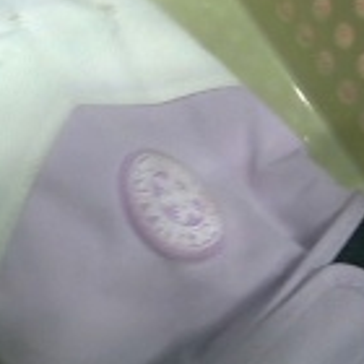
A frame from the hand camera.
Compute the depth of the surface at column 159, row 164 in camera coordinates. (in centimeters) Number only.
14.1
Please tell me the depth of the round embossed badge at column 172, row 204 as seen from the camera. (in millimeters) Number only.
134
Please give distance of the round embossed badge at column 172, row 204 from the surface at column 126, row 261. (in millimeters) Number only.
19
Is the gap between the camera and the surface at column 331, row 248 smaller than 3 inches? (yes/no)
no
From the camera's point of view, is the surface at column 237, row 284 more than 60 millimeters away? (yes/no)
yes
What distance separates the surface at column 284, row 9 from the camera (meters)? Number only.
0.239
